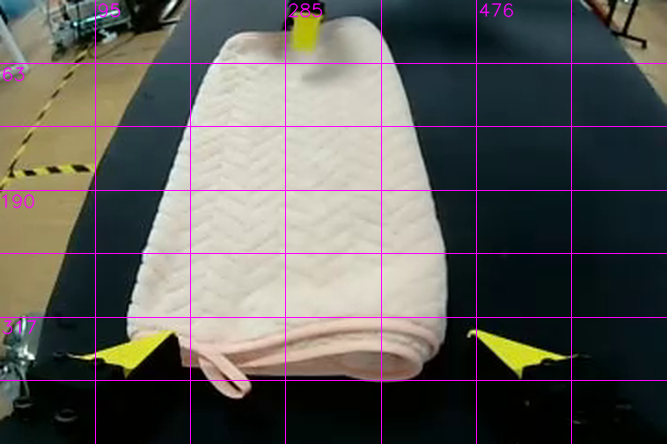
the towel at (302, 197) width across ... 20.6 cm
